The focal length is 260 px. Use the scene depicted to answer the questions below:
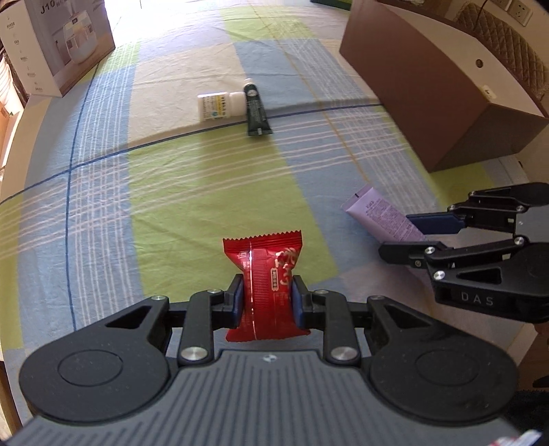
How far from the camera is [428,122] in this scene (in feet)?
0.75

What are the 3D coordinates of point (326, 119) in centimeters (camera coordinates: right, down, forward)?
(6.4, -11.2, 27.0)

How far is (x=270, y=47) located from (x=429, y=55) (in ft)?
0.76

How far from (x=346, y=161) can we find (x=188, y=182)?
15.4 cm

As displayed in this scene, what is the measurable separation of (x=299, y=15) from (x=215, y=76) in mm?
290

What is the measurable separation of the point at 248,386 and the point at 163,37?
0.47 metres

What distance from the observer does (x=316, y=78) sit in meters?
0.30

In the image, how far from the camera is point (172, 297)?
175 mm

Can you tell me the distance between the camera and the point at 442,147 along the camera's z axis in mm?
223

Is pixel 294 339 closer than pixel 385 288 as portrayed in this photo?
Yes

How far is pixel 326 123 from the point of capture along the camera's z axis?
26.7 centimetres

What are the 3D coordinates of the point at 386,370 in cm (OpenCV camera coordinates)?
(2.9, 3.7, 5.0)

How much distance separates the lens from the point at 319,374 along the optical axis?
0.05 meters

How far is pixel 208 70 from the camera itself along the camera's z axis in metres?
0.29

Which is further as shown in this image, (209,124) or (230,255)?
(209,124)

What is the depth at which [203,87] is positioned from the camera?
0.27 meters

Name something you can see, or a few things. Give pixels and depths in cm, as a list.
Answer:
- brown box (429,93): 21.2 cm
- tabletop (206,192): 21.6 cm
- red snack packet (266,285): 14.0 cm

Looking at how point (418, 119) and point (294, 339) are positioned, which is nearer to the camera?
point (294, 339)
